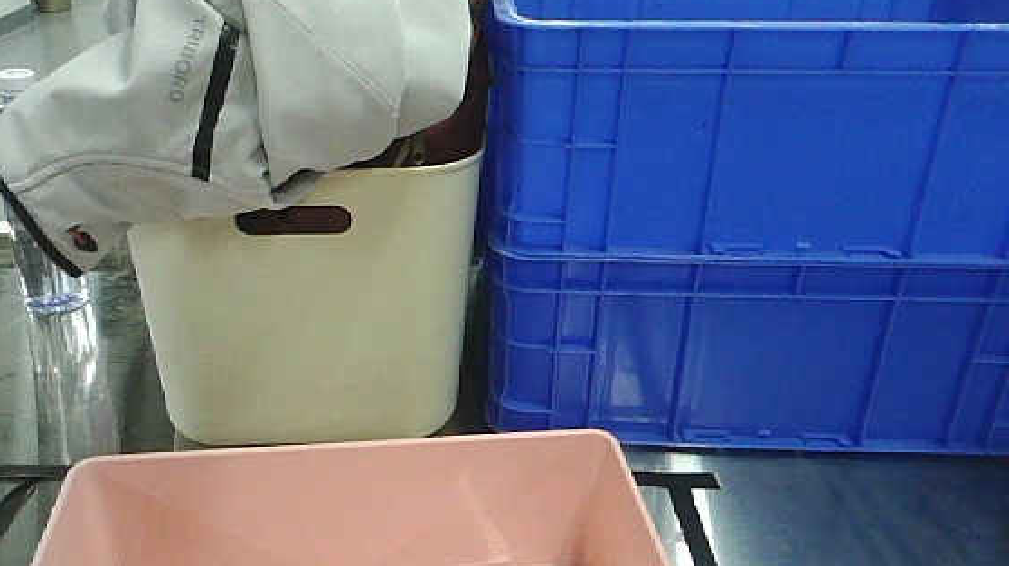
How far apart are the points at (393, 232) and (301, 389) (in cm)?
14.4
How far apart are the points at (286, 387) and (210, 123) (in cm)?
24.4
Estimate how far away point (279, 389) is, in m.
0.654
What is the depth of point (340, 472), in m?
0.535
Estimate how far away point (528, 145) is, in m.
0.589
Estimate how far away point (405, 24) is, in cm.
51.3
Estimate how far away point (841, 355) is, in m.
0.653
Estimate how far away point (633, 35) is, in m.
0.550
